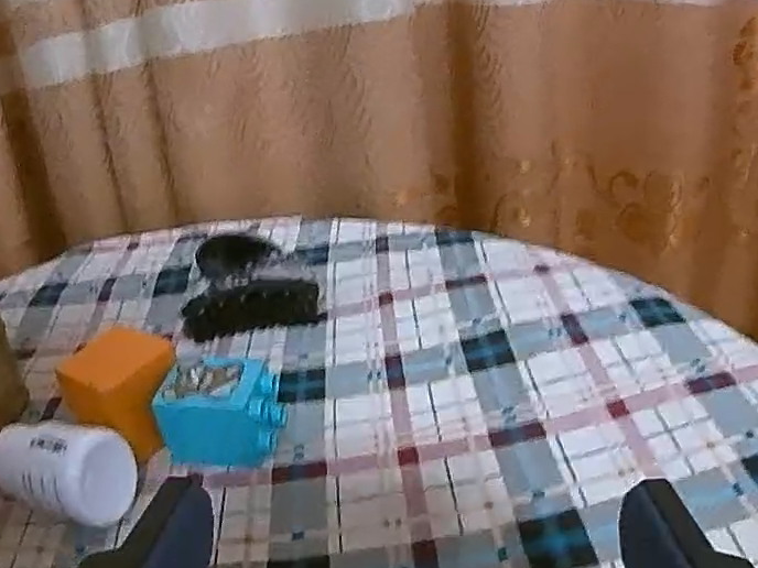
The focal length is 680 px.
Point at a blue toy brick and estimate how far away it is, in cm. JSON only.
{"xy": [218, 412], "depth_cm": 23.5}
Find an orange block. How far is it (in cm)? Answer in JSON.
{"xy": [108, 382], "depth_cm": 23.7}
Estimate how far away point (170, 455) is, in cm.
25.3
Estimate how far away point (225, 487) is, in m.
0.239
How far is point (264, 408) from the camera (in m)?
0.243
